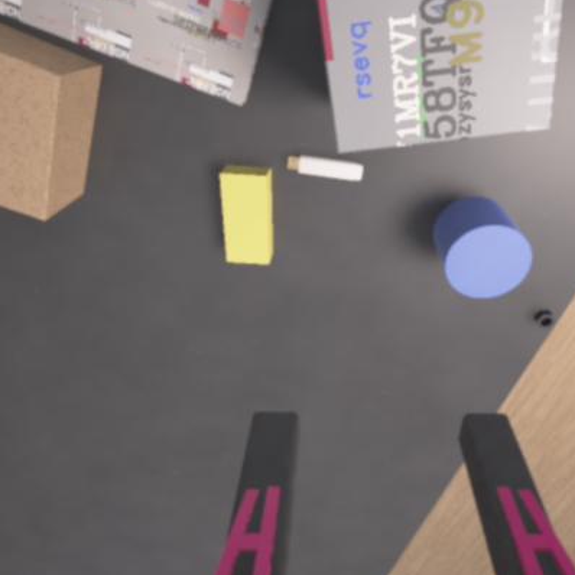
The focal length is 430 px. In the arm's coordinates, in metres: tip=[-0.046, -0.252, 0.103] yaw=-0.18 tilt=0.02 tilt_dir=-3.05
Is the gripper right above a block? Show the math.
Block: at (247, 213)
Going straight down, the gripper lands at: (361, 150)
Offset right in the image ≈ -0.070 m
Offset up in the image ≈ -0.037 m
Image right, in the arm's axes = (cos(yaw), sin(yaw)) = (cos(-0.18), sin(-0.18)) = (0.984, -0.179)
Image up, in the arm's axes = (-sin(yaw), cos(yaw)) = (0.179, 0.984)
Move = offset right × image right + offset up × image up = -0.070 × (0.984, -0.179) + (-0.037) × (0.179, 0.984) = (-0.076, -0.024) m
New position = tip + move = (-0.046, -0.252) + (-0.076, -0.024) = (-0.122, -0.276) m
Distance to move = √((-0.076)² + (-0.024)²) = 0.080 m
Lined up (within 0.02 m)? 0.080 ≥ 0.02, so no
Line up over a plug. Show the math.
Plug: at (325, 166)
Going straight down, the gripper lands at: (361, 150)
Offset right in the image ≈ -0.022 m
Offset up in the image ≈ -0.008 m
Image right, in the arm's axes = (cos(yaw), sin(yaw)) = (cos(-0.18), sin(-0.18)) = (0.984, -0.179)
Image up, in the arm's axes = (-sin(yaw), cos(yaw)) = (0.179, 0.984)
Move = offset right × image right + offset up × image up = -0.022 × (0.984, -0.179) + (-0.008) × (0.179, 0.984) = (-0.023, -0.004) m
New position = tip + move = (-0.046, -0.252) + (-0.023, -0.004) = (-0.069, -0.256) m
Distance to move = √((-0.023)² + (-0.004)²) = 0.023 m
Already lined up (within 0.02 m)? 0.023 ≥ 0.02, so no
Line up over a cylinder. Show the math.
Cylinder: at (481, 247)
Going straight down, the gripper lands at: (361, 150)
Offset right in the image ≈ 0.071 m
Offset up in the image ≈ -0.042 m
Image right, in the arm's axes = (cos(yaw), sin(yaw)) = (cos(-0.18), sin(-0.18)) = (0.984, -0.179)
Image up, in the arm's axes = (-sin(yaw), cos(yaw)) = (0.179, 0.984)
Move = offset right × image right + offset up × image up = 0.071 × (0.984, -0.179) + (-0.042) × (0.179, 0.984) = (0.062, -0.054) m
New position = tip + move = (-0.046, -0.252) + (0.062, -0.054) = (0.016, -0.306) m
Distance to move = √(0.062² + (-0.054)²) = 0.082 m
Already lined up (within 0.02 m)? 0.082 ≥ 0.02, so no
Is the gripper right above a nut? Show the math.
Nut: at (545, 322)
Going straight down, the gripper lands at: (361, 150)
Offset right in the image ≈ 0.143 m
Offset up in the image ≈ -0.128 m
Image right, in the arm's axes = (cos(yaw), sin(yaw)) = (cos(-0.18), sin(-0.18)) = (0.984, -0.179)
Image up, in the arm's axes = (-sin(yaw), cos(yaw)) = (0.179, 0.984)
Move = offset right × image right + offset up × image up = 0.143 × (0.984, -0.179) + (-0.128) × (0.179, 0.984) = (0.118, -0.152) m
New position = tip + move = (-0.046, -0.252) + (0.118, -0.152) = (0.072, -0.404) m
Distance to move = √(0.118² + (-0.152)²) = 0.192 m
Lined up (within 0.02 m)? 0.192 ≥ 0.02, so no
